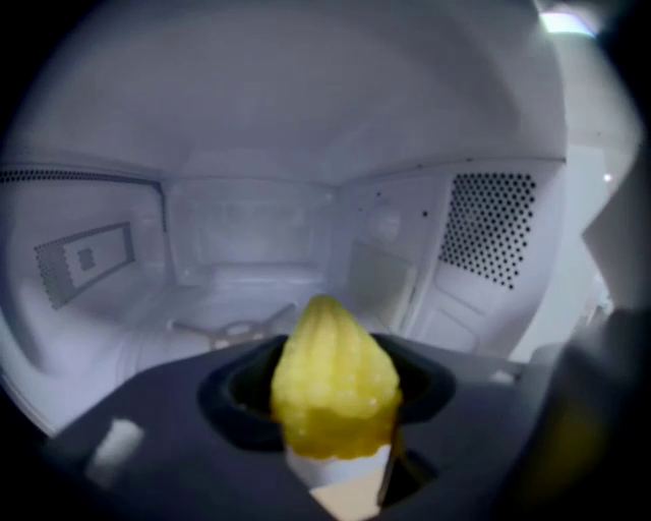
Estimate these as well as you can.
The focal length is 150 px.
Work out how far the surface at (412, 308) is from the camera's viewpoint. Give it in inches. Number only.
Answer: 4.3
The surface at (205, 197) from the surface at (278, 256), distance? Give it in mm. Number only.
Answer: 146
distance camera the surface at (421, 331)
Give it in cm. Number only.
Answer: 9.8
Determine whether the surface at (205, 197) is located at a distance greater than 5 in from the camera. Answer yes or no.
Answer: yes
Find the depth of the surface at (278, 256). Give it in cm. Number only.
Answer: 25.1
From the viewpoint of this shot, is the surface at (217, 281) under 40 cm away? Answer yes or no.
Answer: yes
